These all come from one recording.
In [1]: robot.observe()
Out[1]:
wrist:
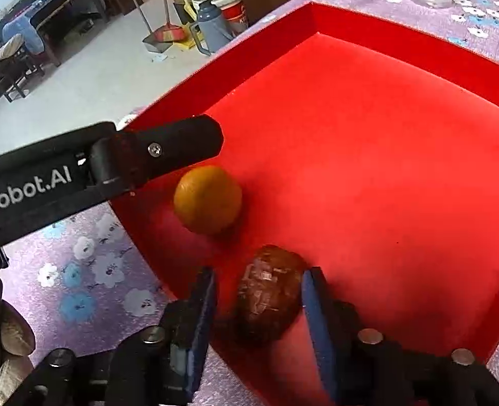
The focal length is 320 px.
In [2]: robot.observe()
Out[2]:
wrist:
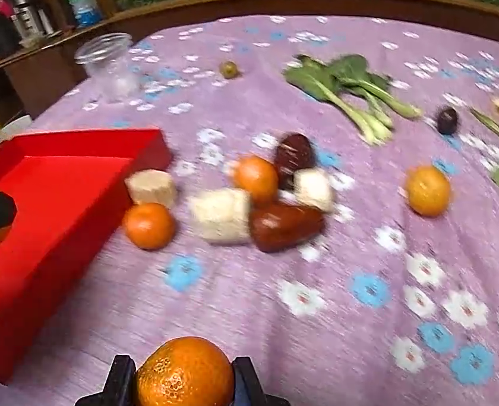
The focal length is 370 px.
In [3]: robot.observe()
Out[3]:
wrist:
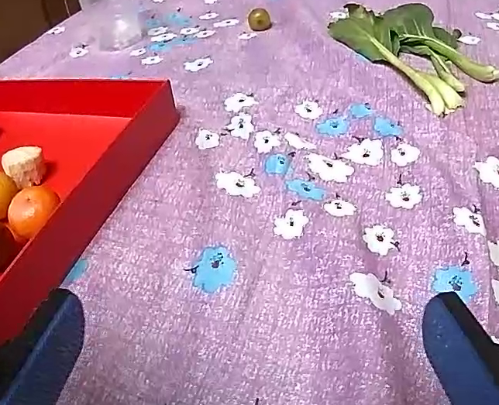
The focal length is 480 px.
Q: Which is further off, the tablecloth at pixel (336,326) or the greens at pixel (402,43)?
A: The greens
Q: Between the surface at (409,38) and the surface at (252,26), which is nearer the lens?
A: The surface at (409,38)
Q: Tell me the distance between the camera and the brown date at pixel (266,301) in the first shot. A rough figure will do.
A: 12cm
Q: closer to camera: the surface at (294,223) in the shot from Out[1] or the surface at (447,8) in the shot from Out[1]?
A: The surface at (294,223) in the shot from Out[1]
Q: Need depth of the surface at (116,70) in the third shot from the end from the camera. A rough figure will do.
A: 205cm
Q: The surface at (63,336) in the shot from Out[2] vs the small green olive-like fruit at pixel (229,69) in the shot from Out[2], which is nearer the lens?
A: The surface at (63,336) in the shot from Out[2]
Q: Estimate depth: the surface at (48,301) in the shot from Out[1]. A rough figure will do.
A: 17cm
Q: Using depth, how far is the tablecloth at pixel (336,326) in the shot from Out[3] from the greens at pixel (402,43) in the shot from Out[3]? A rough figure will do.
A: 29cm
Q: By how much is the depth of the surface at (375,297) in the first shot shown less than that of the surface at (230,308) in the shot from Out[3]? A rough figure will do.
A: 8cm
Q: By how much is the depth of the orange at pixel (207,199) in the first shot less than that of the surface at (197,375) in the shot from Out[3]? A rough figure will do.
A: 4cm
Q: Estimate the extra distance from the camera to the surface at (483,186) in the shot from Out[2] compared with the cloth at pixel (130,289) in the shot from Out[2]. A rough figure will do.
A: 3cm
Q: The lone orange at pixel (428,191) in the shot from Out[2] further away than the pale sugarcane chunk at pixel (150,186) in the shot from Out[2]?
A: No
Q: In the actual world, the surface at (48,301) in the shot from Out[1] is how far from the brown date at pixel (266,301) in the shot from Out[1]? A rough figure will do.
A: 15cm
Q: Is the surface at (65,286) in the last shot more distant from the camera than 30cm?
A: No
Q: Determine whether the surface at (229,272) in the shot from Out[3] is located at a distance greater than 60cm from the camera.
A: No
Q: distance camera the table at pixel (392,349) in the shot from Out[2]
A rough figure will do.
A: 17cm
